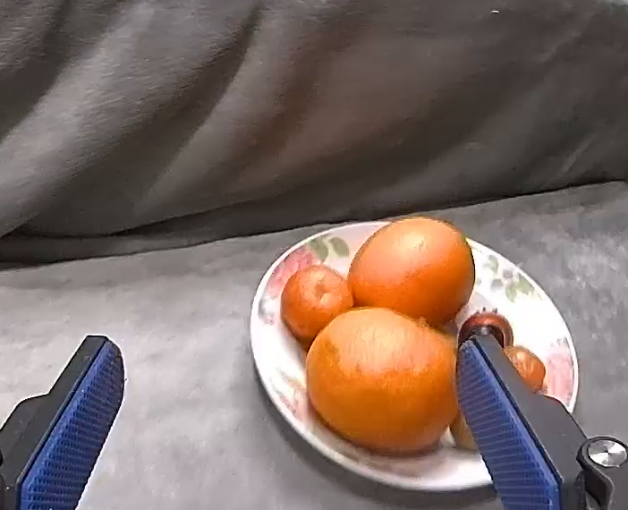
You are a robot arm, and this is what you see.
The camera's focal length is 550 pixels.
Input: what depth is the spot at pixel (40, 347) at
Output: about 267 millimeters
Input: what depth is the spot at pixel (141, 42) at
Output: about 258 millimeters
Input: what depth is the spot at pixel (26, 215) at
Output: about 279 millimeters
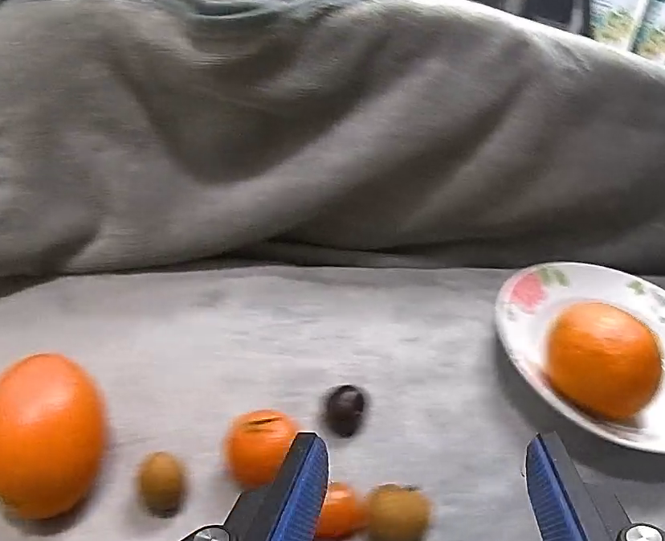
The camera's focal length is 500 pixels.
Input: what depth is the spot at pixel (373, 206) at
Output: about 349 millimeters
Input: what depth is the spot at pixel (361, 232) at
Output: about 365 millimeters
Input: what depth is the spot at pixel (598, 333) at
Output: about 219 millimeters
